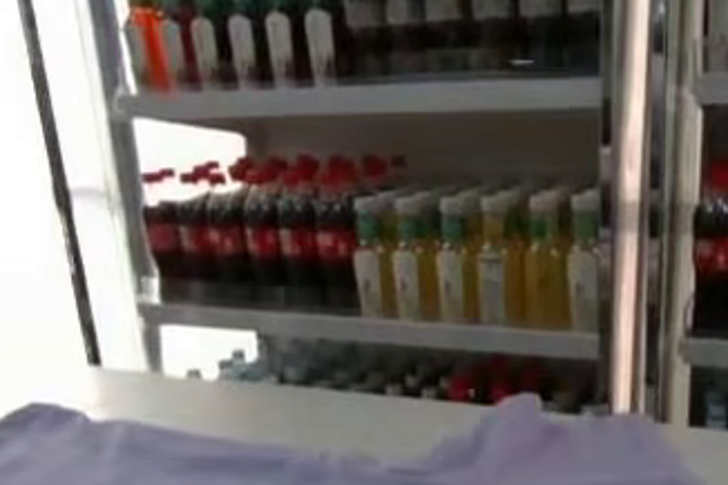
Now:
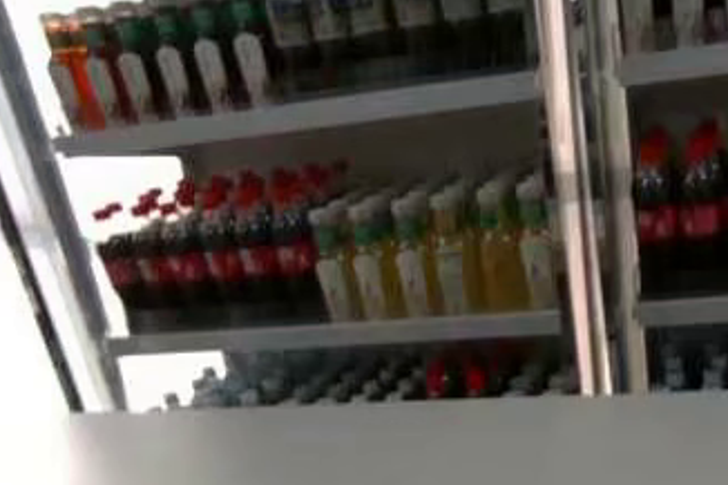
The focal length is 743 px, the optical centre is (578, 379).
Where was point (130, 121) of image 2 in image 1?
[194, 87]
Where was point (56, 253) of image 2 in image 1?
[118, 218]
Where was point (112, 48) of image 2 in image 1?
[188, 11]
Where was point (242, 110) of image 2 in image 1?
[304, 88]
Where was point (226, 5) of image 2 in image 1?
out of view
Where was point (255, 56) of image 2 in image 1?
[324, 34]
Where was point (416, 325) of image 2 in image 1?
[450, 330]
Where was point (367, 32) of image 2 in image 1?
[440, 20]
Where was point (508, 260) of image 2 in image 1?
[553, 275]
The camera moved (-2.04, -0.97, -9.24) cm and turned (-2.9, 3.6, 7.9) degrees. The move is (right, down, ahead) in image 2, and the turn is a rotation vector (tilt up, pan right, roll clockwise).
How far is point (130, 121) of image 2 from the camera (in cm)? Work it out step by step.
Same point in image 1: (194, 87)
Lens distortion: small
With the camera's turn undone = (194, 87) rotated by (2.9, -3.6, -7.9) degrees = (82, 93)
Shift in x = 82 − 130 = -48 px
Pixels from centre = 82 − 578 = -496 px
Depth = (focal length × move right − pixels from centre × move ahead) / shift = (743 × (-2.04) − (-496) × (-9.24)) / (-48) = (-1515.72 − 4583.04) / (-48) = -6098.76 / (-48) = 127.1 cm
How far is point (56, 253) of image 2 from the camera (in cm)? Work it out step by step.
Same point in image 1: (118, 218)
Lens distortion: small
With the camera's turn undone = (118, 218) rotated by (2.9, -3.6, -7.9) degrees = (24, 242)
Shift in x = 24 − 56 = -32 px
Pixels from centre = 24 − 578 = -554 px
Depth = (focal length × move right − pixels from centre × move ahead) / shift = (743 × (-2.04) − (-554) × (-9.24)) / (-32) = (-1515.72 − 5118.96) / (-32) = -6634.68 / (-32) = 207.3 cm
